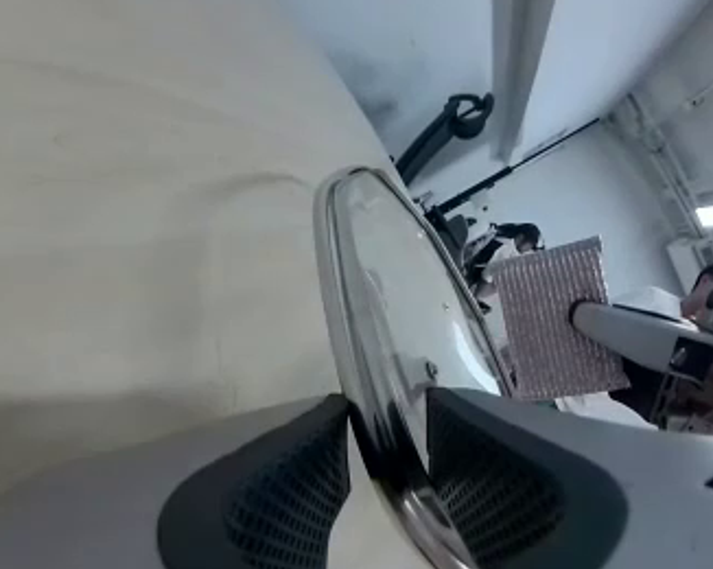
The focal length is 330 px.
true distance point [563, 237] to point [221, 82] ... 392.8 centimeters
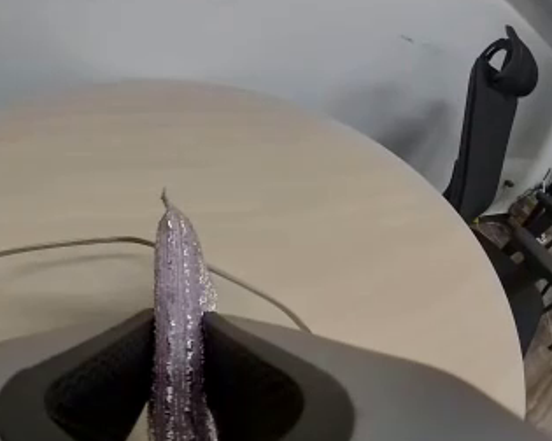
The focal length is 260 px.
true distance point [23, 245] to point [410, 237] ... 48.1 centimeters
